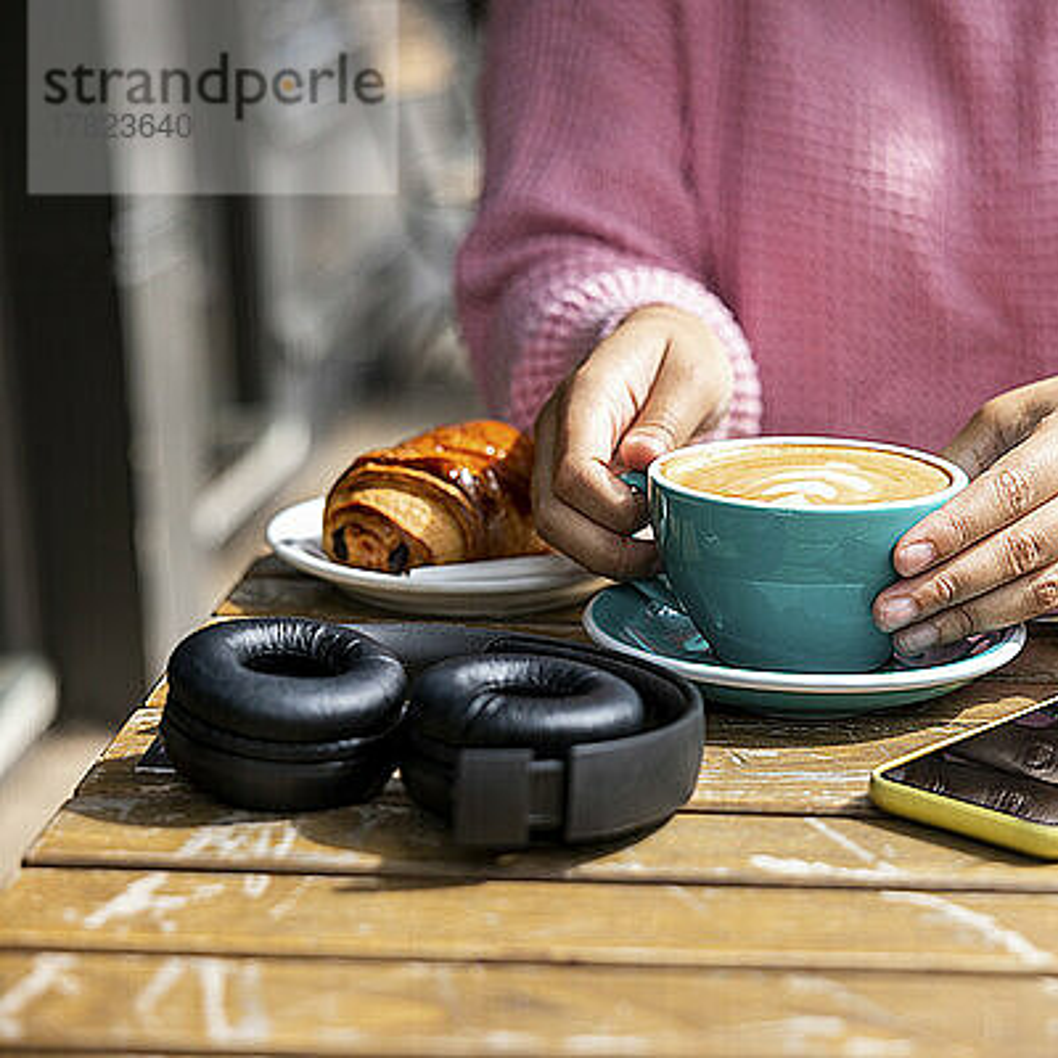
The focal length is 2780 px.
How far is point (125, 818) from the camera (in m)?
0.875
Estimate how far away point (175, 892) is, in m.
0.830
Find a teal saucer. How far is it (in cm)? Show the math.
Position in the image: (786, 691)
Endpoints: (585, 628), (1003, 665)
Apparent span = sqrt((1003 - 585)**2 + (665 - 628)**2) = 420 px
Actual span ~ 14.9 cm
Depth = focal length * actual span / apparent span = 2780 * 14.9 / 420 = 98.6 cm
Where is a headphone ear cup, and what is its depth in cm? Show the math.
Position in the image: (284, 712)
Endpoints: (165, 704), (400, 720)
Apparent span = sqrt((400 - 165)**2 + (720 - 704)**2) = 236 px
Actual span ~ 7.4 cm
Depth = focal length * actual span / apparent span = 2780 * 7.4 / 236 = 87.2 cm
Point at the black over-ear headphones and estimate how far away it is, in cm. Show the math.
Position in the image: (435, 723)
Endpoints: (170, 696), (699, 755)
Apparent span = sqrt((699 - 170)**2 + (755 - 696)**2) = 532 px
Actual span ~ 16.6 cm
Depth = focal length * actual span / apparent span = 2780 * 16.6 / 532 = 86.7 cm
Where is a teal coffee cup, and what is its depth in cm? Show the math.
Position in the image: (789, 543)
Endpoints: (662, 567), (966, 482)
Apparent span = sqrt((966 - 662)**2 + (567 - 482)**2) = 316 px
Actual span ~ 11.2 cm
Depth = focal length * actual span / apparent span = 2780 * 11.2 / 316 = 98.5 cm
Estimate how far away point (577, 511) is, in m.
1.068
